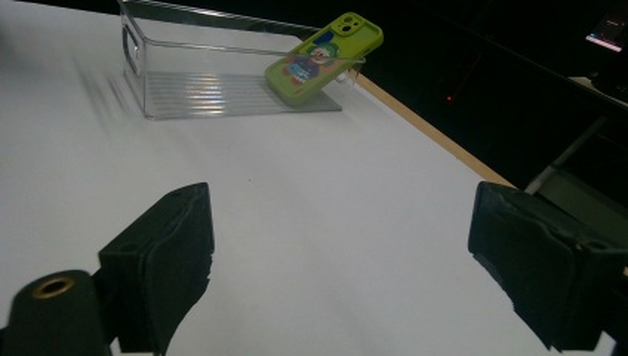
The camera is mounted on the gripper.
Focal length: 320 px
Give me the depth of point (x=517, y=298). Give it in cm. Approximately 7.6 cm.
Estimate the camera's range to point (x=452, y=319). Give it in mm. Approximately 231 mm.
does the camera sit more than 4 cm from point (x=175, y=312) Yes.
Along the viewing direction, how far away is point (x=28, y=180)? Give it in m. Approximately 0.205 m.
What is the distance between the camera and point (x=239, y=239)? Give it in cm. Approximately 22.4 cm.
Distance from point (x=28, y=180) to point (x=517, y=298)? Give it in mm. Approximately 266 mm.
